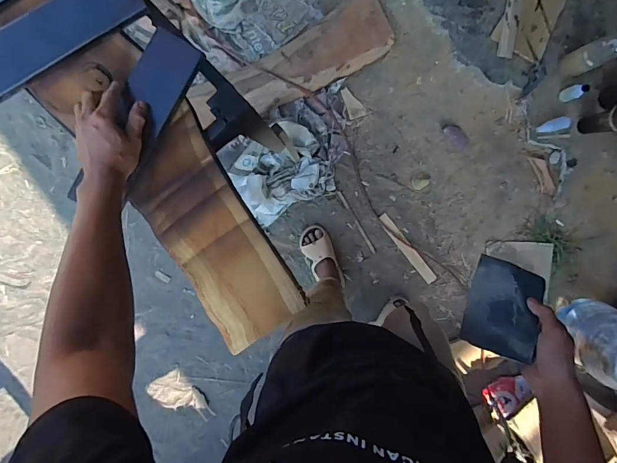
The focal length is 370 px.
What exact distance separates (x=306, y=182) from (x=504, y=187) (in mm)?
739

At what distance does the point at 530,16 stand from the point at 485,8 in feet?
0.509

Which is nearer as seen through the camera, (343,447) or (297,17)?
(343,447)

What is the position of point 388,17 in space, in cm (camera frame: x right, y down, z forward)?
(28.4, -75.5, 130.5)

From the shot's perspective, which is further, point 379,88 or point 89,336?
point 379,88

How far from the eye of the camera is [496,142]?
133.2 cm

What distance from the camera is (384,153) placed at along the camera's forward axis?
1395mm

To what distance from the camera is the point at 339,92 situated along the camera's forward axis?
1.354m

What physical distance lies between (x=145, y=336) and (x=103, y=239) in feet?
3.524

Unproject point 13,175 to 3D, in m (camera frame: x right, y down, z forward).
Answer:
(-1.036, -0.199, 1.376)

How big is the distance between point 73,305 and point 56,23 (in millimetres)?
478

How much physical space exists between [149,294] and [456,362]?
1195 mm

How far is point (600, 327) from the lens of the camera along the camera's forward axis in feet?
3.992

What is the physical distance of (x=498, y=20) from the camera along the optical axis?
1.222 m

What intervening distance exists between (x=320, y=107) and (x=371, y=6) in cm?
36.8

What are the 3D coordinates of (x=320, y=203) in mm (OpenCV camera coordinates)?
(47, -104, 1412)

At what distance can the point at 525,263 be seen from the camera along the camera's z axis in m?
1.385

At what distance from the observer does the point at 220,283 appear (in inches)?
25.44

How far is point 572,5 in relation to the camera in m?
1.226

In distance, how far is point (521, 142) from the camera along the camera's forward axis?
132.2 centimetres

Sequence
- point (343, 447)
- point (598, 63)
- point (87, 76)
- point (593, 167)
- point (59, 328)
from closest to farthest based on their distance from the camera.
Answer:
point (343, 447), point (59, 328), point (87, 76), point (598, 63), point (593, 167)

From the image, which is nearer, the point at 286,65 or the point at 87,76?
the point at 87,76

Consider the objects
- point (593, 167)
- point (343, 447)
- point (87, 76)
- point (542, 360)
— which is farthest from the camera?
point (593, 167)
